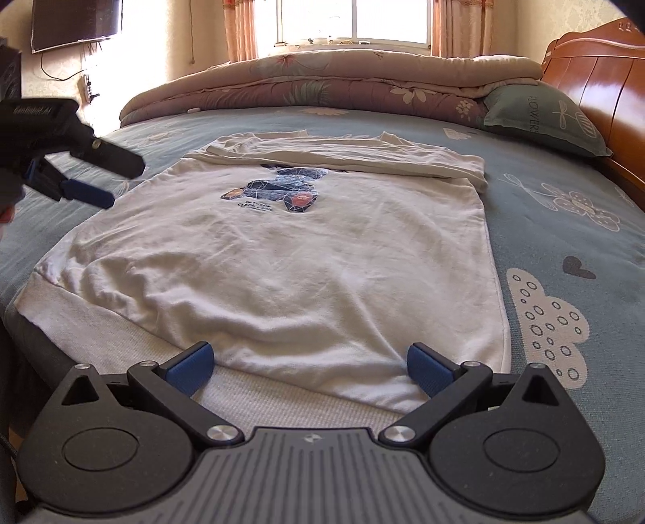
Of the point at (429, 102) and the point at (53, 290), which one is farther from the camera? The point at (429, 102)
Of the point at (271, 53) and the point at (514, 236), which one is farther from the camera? The point at (271, 53)
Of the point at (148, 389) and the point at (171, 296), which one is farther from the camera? The point at (171, 296)
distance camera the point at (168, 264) 0.21 meters
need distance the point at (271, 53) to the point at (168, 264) 2.84 meters
